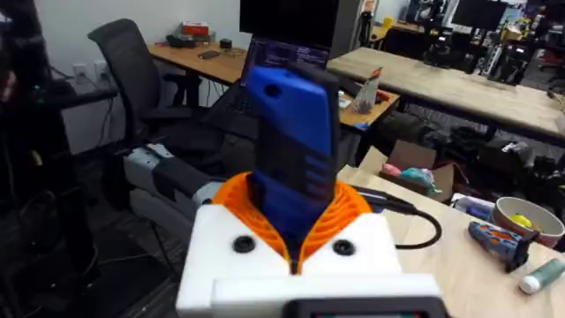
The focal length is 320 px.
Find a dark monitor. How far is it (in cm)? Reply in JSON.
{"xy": [291, 21], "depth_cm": 191.3}
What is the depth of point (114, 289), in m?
1.388
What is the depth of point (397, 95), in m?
1.834
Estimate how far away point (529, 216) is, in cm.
85.4
